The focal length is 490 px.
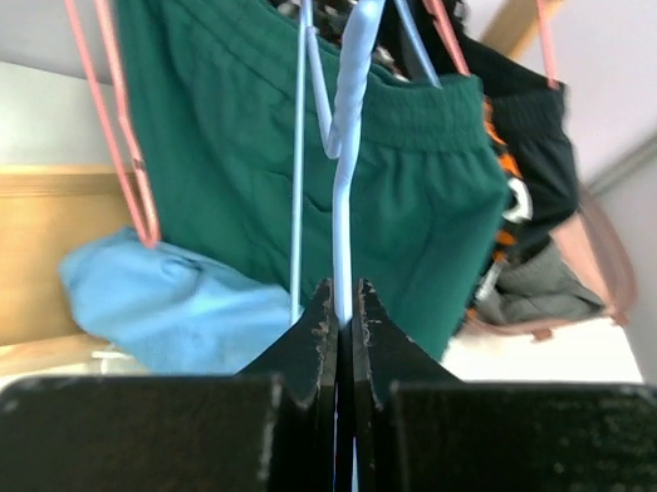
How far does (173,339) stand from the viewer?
0.489 meters

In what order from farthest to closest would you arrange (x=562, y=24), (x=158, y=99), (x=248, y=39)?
(x=562, y=24)
(x=158, y=99)
(x=248, y=39)

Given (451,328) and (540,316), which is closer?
(451,328)

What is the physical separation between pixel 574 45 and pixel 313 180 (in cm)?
57.9

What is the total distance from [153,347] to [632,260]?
3.049 ft

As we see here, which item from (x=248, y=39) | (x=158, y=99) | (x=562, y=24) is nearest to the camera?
(x=248, y=39)

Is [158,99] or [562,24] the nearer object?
[158,99]

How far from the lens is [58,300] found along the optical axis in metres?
0.565

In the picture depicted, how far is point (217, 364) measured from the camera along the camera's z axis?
0.482 m

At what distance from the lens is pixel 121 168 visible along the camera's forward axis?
0.593 m

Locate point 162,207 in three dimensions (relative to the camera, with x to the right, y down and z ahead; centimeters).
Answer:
(-17.3, -4.1, 50.5)

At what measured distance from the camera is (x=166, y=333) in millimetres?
490

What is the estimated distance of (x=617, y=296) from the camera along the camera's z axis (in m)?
0.751

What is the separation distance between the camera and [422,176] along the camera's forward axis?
349mm

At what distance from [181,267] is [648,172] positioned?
0.935m

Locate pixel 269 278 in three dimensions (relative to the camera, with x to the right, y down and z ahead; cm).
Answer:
(-6.3, 3.3, 51.4)

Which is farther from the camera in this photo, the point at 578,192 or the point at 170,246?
the point at 170,246

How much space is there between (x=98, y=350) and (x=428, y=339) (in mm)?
369

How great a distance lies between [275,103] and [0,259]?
0.397 meters

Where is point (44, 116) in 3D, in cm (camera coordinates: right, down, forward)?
(-40.0, -18.4, 68.2)

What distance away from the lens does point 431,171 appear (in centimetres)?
34.1

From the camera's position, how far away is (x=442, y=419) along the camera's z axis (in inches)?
1.18

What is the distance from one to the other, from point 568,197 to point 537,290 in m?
0.383
